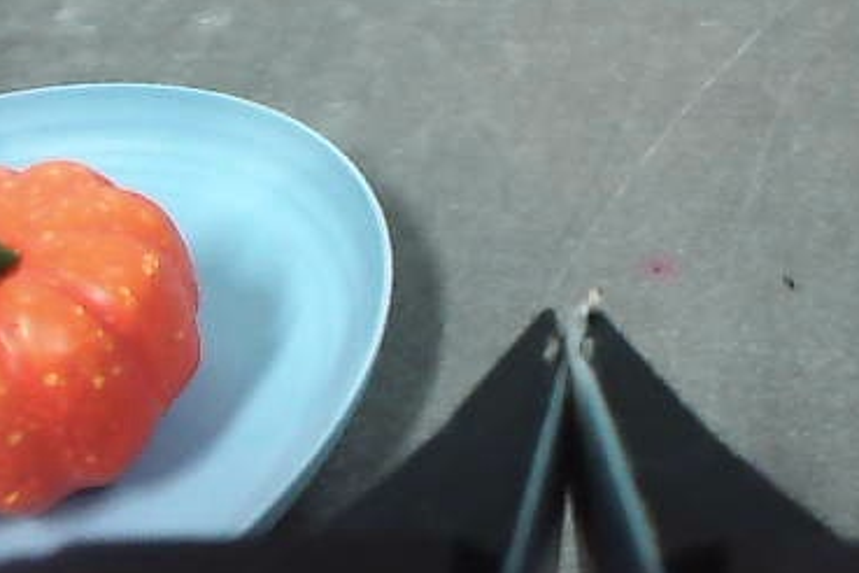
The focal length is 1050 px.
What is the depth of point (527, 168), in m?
0.335
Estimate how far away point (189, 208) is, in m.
0.315
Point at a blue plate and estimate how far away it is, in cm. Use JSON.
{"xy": [280, 220], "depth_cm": 30.7}
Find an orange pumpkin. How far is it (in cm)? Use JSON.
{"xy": [5, 336], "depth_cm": 21.0}
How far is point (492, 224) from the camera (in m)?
0.314
